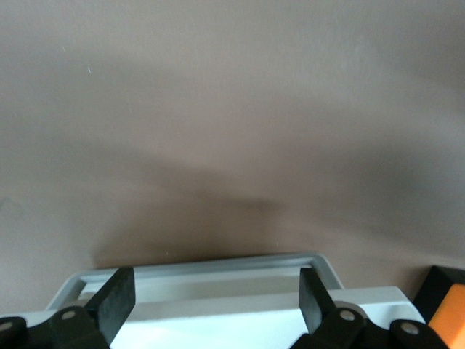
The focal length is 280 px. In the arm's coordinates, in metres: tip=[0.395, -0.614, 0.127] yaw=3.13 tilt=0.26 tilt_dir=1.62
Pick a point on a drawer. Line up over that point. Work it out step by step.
Drawer: pixel (218, 280)
Going straight down, the gripper lands at: (222, 192)
Error right in the picture ≈ -0.006 m
Error up in the picture ≈ -0.093 m
Picture right, in the arm's axes = (cos(yaw), sin(yaw)) = (cos(3.13), sin(3.13)) = (-1.000, 0.012)
Picture up, in the arm's axes = (-sin(yaw), cos(yaw)) = (-0.012, -1.000)
Move = error right × picture right + error up × picture up = -0.006 × (-1.000, 0.012) + (-0.093) × (-0.012, -1.000) = (0.007, 0.093) m
New position = tip + move = (0.395, -0.614) + (0.007, 0.093) = (0.402, -0.521) m
Length of the move = √(0.007² + 0.093²) = 0.093 m
Lined up to begin with (within 0.02 m)? 0.093 ≥ 0.02, so no
